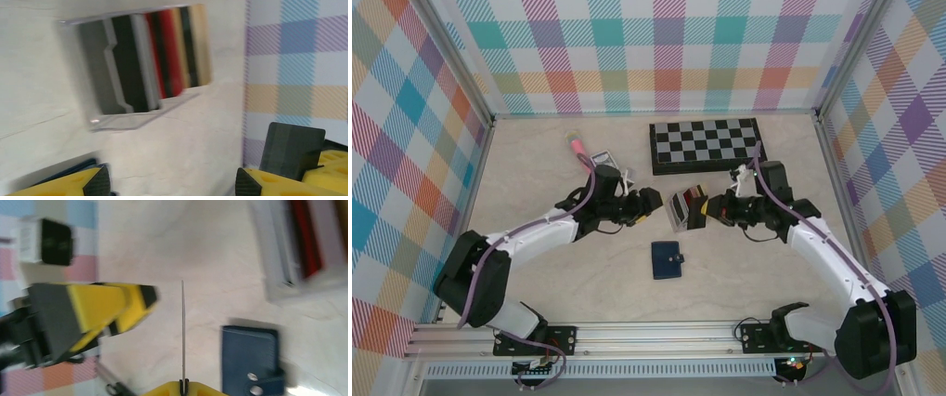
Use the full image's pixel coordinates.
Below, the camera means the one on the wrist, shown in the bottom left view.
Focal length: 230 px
Prompt: Teleop check — nudging the hand 6.5 centimetres forward, would it still be short of the blue card holder seen at (249, 363)?
Response: yes

Prompt: How far left or right of the fingertips is the blue card holder seen at (249, 363)? (Unit: centimetres) Number only. Use signs: + is right.
Response: 7.7

